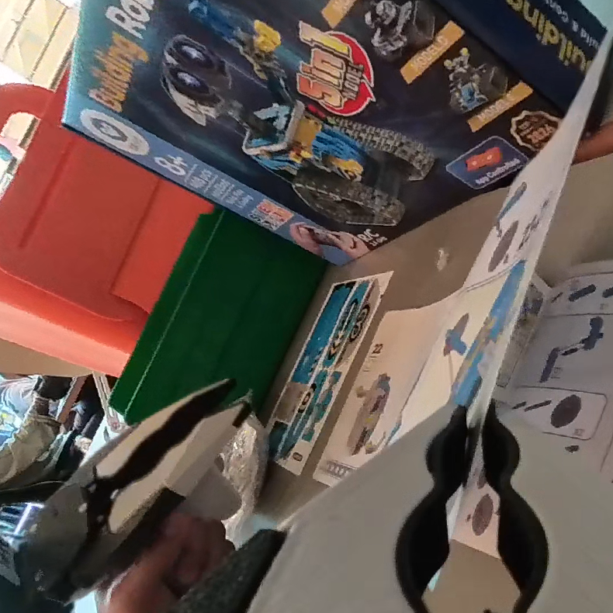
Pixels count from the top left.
<question>What is the depth value of the orange plastic case @ (x=57, y=234) in centimeters? Just the number.</question>
<answer>79.1</answer>
<question>Compute the depth difference, the green tray @ (x=226, y=323) minus the surface at (x=478, y=386). Report lengths in centimeters. Just the number.</question>
<answer>47.5</answer>
<question>Would you say the surface at (x=457, y=533) is behind the surface at (x=566, y=129), depth-wise, from the camera's view?</question>
<answer>yes</answer>
<question>Assess if the surface at (x=301, y=91) is at a larger distance from the camera than the surface at (x=538, y=330).</question>
<answer>yes</answer>
